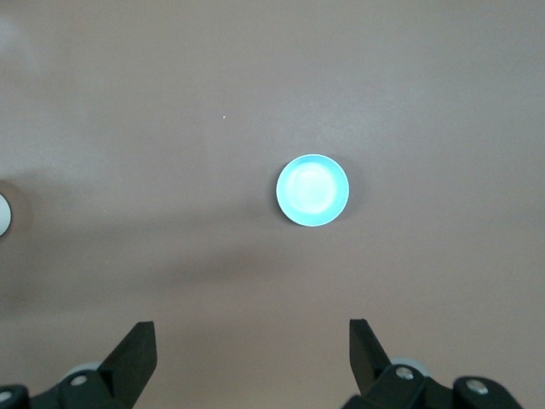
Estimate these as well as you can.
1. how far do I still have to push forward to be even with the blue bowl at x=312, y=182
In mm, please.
about 413 millimetres
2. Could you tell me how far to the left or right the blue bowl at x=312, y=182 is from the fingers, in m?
right by 0.081 metres
